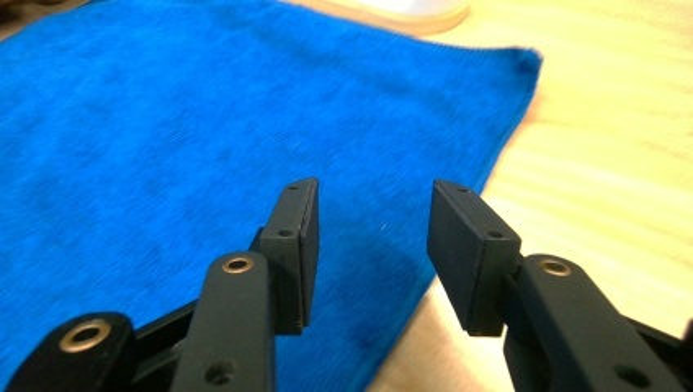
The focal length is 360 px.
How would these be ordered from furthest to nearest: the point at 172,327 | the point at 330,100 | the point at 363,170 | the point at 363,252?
the point at 330,100 → the point at 363,170 → the point at 363,252 → the point at 172,327

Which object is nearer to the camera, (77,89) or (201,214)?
(201,214)

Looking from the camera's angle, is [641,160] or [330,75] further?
[330,75]

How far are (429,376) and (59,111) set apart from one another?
0.214m

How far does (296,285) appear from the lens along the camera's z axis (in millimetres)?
74

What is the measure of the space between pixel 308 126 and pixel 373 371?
0.107 m

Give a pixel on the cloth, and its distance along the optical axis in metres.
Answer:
(164, 123), 0.174 metres

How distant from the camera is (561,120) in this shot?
0.160 m

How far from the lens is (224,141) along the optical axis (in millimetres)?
164

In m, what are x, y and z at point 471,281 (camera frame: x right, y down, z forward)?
(0.026, 0.018, 0.074)

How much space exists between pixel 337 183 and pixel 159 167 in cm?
8.1

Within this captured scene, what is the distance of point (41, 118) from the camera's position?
18.1cm

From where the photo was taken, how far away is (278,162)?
15.5 centimetres

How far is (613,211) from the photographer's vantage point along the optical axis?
0.434ft

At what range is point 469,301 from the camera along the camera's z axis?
0.075 m

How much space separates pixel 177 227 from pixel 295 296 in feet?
0.281

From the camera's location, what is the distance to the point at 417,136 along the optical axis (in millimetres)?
157

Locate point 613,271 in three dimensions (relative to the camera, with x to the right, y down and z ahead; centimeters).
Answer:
(9.0, 2.6, 11.9)
